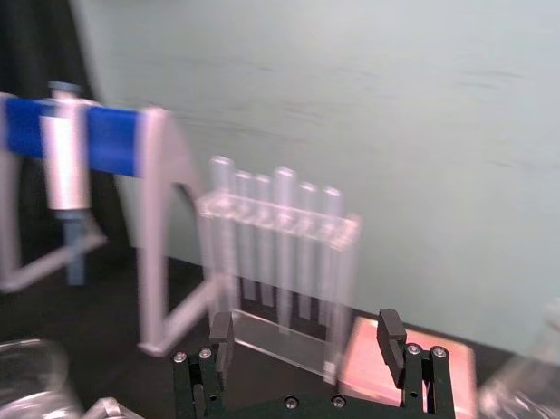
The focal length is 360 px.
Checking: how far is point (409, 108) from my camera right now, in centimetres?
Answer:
~60.9 centimetres
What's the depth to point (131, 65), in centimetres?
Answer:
~84.7 centimetres
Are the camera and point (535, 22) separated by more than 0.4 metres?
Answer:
yes
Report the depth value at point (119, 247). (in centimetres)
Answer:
~64.6 centimetres
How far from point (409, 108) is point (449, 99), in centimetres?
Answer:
~6.4 centimetres
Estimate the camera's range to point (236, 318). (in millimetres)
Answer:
~473 millimetres
